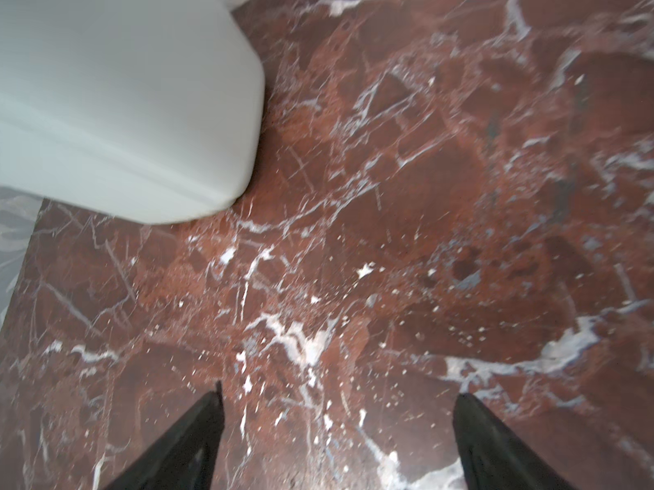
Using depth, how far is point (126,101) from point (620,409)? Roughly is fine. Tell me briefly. My estimate is 34 cm.
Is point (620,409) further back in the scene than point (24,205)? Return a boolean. False
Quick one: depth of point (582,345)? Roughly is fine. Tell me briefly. Close to 15 cm.
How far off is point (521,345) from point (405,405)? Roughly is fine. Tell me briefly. Straight line: 8 cm.
